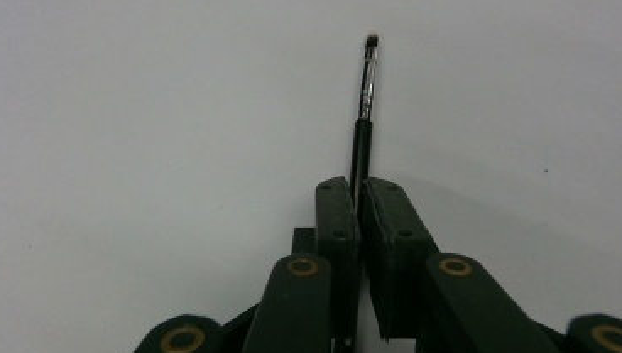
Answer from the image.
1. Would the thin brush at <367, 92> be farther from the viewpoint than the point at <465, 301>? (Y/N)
Y
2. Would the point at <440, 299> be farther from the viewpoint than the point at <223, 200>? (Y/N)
N
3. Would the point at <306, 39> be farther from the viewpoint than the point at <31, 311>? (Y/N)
Y
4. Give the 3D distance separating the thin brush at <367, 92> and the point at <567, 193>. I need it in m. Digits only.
0.07
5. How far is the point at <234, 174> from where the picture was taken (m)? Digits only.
0.12
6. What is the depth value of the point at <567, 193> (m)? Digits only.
0.11
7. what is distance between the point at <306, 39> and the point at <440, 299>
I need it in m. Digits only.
0.11
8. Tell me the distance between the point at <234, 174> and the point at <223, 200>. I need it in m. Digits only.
0.01
